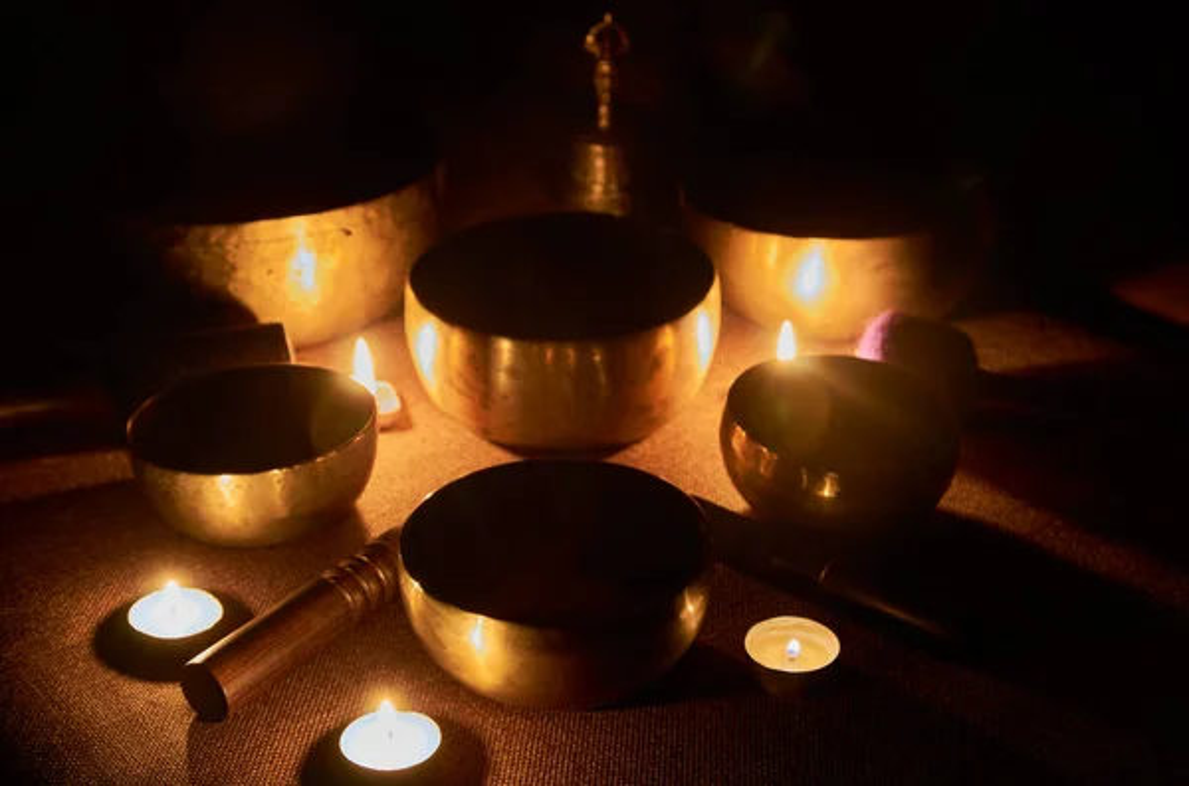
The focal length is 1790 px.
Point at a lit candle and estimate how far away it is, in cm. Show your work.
Position in the image: (391, 739)
Endpoints: (339, 743), (440, 735)
Apparent size = sqrt((440 - 339)^2 + (743 - 735)^2) = 101 px
Real size: about 3.8 cm
Distance = focal length * real size / apparent size = 1790 * 3.8 / 101 = 67.3 cm
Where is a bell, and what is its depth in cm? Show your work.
Position in the image: (601, 141)
Endpoints: (597, 210), (607, 14)
Apparent size = sqrt((607 - 597)^2 + (210 - 14)^2) = 196 px
Real size: about 10.8 cm
Distance = focal length * real size / apparent size = 1790 * 10.8 / 196 = 98.6 cm
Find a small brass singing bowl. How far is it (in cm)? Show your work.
Position in the image: (555, 579)
Endpoints: (401, 583), (706, 579)
Apparent size = sqrt((706 - 401)^2 + (583 - 579)^2) = 305 px
Real size: about 12.4 cm
Distance = focal length * real size / apparent size = 1790 * 12.4 / 305 = 72.8 cm
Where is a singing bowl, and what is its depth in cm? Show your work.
Position in the image: (296, 232)
Endpoints: (129, 248), (438, 216)
Apparent size = sqrt((438 - 129)^2 + (248 - 216)^2) = 311 px
Real size: about 16.0 cm
Distance = focal length * real size / apparent size = 1790 * 16.0 / 311 = 92.1 cm
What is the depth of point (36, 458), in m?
0.861
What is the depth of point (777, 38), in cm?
116.1
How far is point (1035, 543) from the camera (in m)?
0.791
